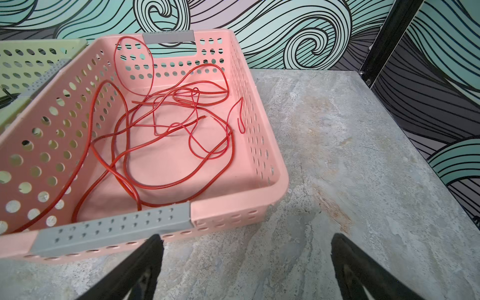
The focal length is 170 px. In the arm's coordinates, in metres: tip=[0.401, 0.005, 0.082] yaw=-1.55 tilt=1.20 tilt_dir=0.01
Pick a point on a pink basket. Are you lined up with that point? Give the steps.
Pink basket: at (233, 202)
Spot straight below the gripper: (241, 270)
Gap right in the picture ≈ -0.007 m
Gap up in the picture ≈ 0.024 m
Picture right, in the arm's axes = (cos(yaw), sin(yaw)) = (cos(-1.55), sin(-1.55)) = (0.021, -1.000)
Picture up, in the arm's axes = (-sin(yaw), cos(yaw)) = (1.000, 0.021)
Move = gap right × picture right + gap up × picture up = -0.007 × (0.021, -1.000) + 0.024 × (1.000, 0.021) = (0.024, 0.008) m
New position = tip + move = (0.401, 0.005) + (0.024, 0.008) = (0.425, 0.013) m
Length of the move = √(0.024² + 0.008²) = 0.025 m
Lined up (within 0.02 m)? 0.025 ≥ 0.02, so no
